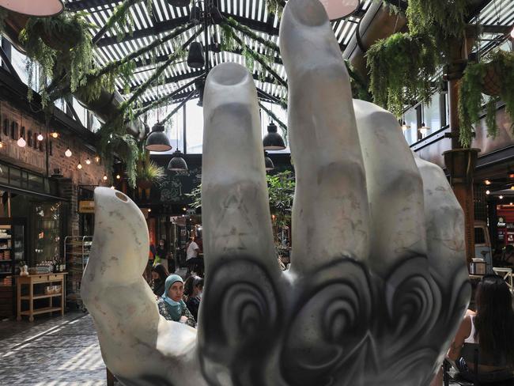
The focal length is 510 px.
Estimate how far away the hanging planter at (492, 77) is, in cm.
405.1
